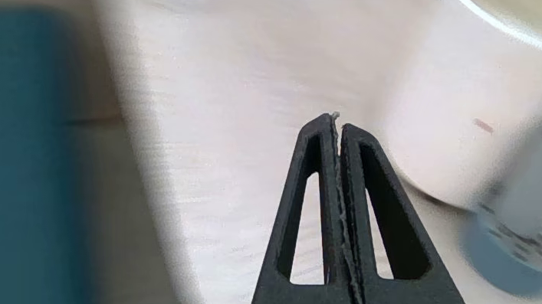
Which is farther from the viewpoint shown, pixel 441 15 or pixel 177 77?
pixel 177 77

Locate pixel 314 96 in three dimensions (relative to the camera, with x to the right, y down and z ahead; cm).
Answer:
(6.6, -8.4, 74.7)

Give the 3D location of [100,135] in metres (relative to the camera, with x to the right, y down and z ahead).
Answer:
(-0.551, -0.056, 1.633)

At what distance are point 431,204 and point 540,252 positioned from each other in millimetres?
132

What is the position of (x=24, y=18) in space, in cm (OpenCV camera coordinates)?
(-62.0, -33.6, 126.6)

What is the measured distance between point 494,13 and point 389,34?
462mm

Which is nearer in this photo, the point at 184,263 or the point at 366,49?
the point at 184,263

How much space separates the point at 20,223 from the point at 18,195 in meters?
0.063

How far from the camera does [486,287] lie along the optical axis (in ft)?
1.779

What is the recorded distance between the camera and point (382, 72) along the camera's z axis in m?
0.833

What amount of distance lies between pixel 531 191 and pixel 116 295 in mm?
1051

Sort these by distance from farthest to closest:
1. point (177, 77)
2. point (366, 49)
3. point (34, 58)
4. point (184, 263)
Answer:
1. point (34, 58)
2. point (366, 49)
3. point (177, 77)
4. point (184, 263)

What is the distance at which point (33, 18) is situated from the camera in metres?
1.274

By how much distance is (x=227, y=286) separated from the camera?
487 mm

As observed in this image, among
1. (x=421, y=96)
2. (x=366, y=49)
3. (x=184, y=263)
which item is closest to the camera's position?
(x=184, y=263)

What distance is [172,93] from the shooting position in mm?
694

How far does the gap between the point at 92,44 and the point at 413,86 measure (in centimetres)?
111.2

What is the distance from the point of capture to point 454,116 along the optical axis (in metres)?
0.535

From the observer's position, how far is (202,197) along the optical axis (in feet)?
1.857

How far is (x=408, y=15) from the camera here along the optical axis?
1.005 meters

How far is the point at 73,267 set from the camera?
2.604 feet

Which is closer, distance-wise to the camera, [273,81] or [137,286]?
[273,81]

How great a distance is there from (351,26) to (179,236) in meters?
0.585
